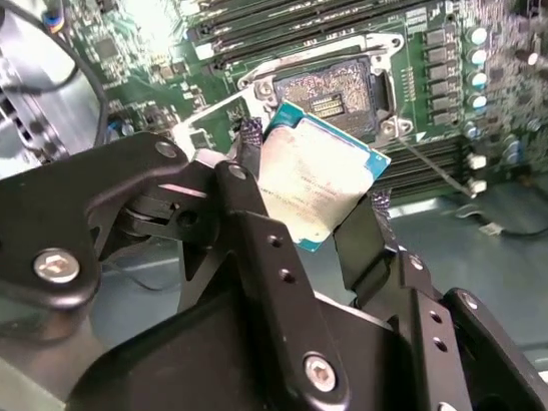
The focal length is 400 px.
the cpu distance to camera - 14.8 cm.
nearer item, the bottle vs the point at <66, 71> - Not in this picture.
the point at <541, 167> z-depth - 27.8 cm.
